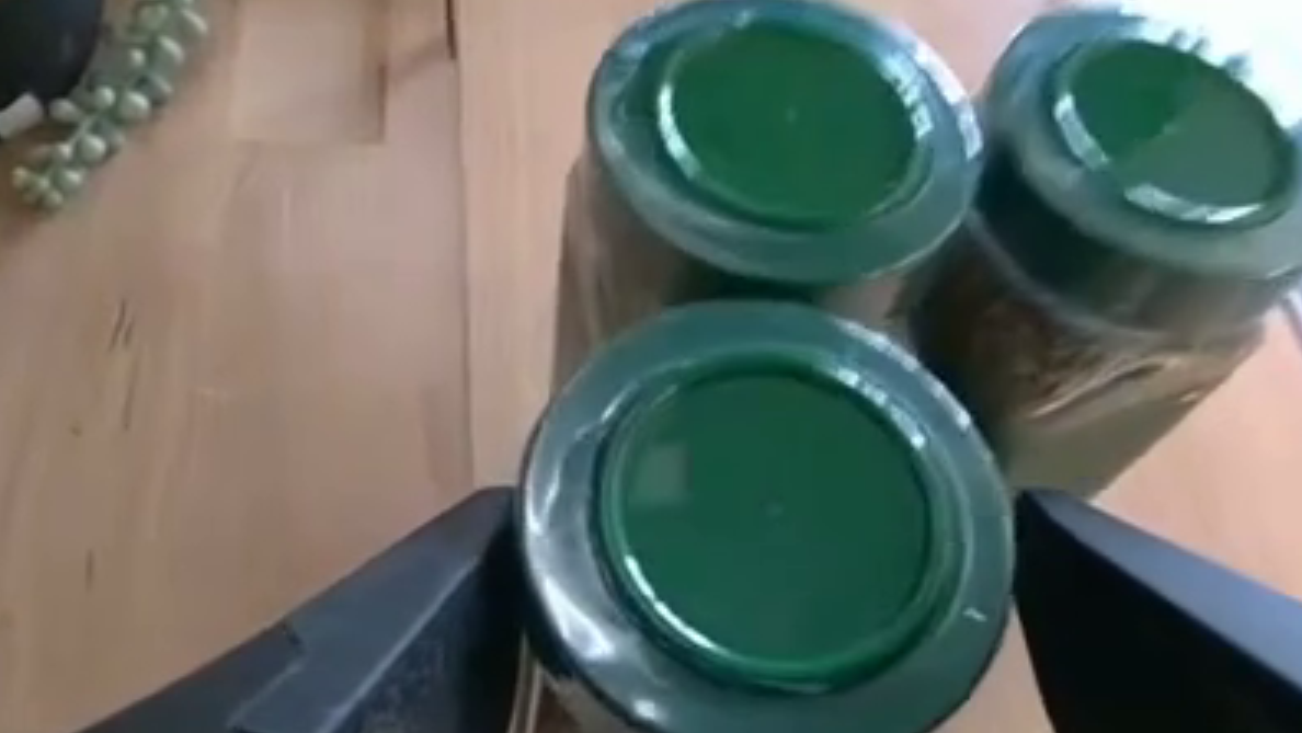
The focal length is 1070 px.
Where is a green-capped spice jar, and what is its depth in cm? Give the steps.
Position in the image: (767, 511)
Edges: (529, 589), (1006, 595)
Size in the image = sqrt((1006 - 529)^2 + (595 - 589)^2) = 477 px
Real size ≈ 4.1 cm
Distance = focal length * real size / size in the image = 1070 * 4.1 / 477 = 9.2 cm
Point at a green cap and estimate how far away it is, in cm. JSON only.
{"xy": [1162, 195], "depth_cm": 12.1}
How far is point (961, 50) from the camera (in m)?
0.288
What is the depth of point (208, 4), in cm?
32.3
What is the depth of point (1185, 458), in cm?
22.9
